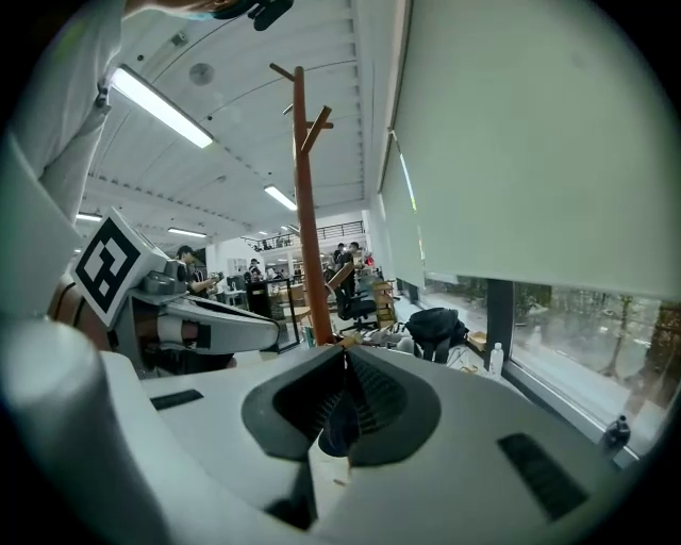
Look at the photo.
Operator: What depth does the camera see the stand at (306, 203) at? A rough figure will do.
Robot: 0.3m
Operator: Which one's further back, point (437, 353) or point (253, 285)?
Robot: Point (253, 285)
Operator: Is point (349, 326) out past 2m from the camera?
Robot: Yes
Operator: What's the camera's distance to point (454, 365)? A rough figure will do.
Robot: 0.8m
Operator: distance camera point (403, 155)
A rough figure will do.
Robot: 1.4m
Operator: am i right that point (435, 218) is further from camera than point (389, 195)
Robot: No
